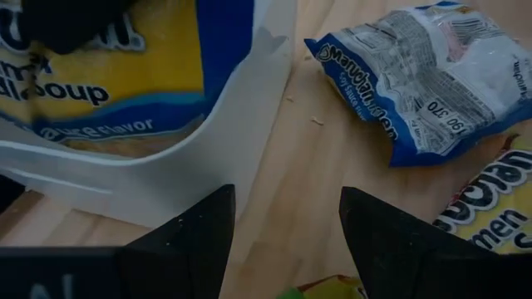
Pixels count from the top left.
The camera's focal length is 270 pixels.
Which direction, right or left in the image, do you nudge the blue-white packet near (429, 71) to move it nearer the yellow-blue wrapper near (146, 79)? left
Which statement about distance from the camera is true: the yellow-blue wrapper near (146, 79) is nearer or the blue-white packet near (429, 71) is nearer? the yellow-blue wrapper is nearer
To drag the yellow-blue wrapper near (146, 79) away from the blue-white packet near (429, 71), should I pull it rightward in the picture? no
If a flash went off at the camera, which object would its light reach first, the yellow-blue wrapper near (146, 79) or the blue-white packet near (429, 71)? the yellow-blue wrapper
